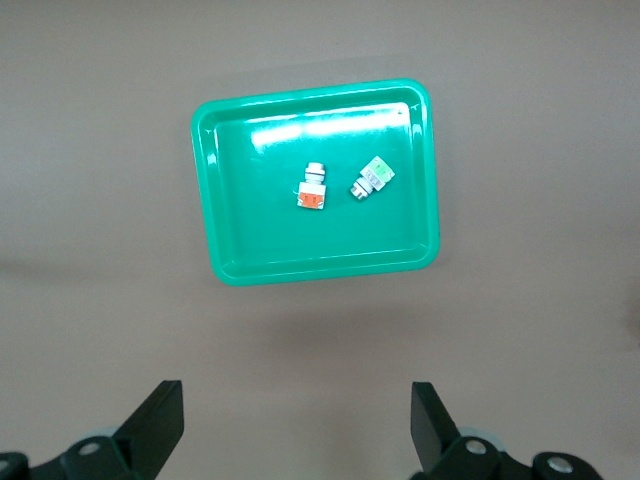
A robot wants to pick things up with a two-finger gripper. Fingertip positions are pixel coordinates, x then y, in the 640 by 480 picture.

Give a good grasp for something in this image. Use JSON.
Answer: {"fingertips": [[294, 184], [332, 187]]}

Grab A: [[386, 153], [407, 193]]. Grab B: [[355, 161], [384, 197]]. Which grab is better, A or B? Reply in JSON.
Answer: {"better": "B", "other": "slips"}

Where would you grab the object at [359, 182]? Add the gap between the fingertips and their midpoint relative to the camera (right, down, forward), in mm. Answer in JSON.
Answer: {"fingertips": [[355, 166], [383, 194]], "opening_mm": 57, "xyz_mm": [67, -92, 559]}

